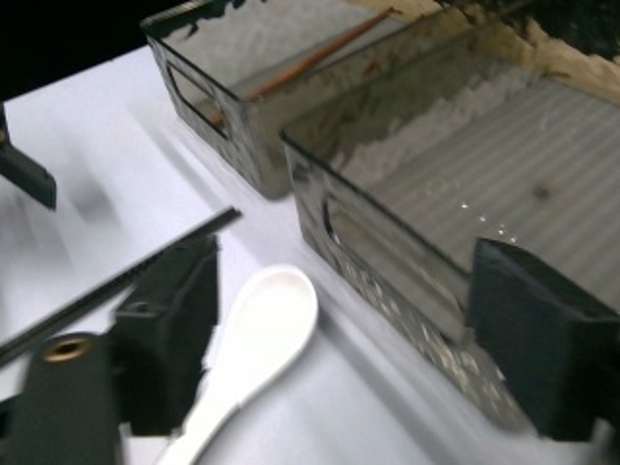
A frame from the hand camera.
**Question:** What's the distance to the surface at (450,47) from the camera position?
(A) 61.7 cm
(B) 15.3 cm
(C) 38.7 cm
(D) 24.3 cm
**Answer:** D

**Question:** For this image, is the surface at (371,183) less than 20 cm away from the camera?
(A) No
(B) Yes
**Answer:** A

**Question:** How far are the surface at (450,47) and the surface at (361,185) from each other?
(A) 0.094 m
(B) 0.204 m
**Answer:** A

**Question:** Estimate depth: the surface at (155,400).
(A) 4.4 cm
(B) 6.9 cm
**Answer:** B

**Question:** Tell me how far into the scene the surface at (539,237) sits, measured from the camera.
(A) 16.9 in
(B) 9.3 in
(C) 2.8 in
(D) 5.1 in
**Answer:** B

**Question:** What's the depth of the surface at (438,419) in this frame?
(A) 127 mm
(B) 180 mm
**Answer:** B

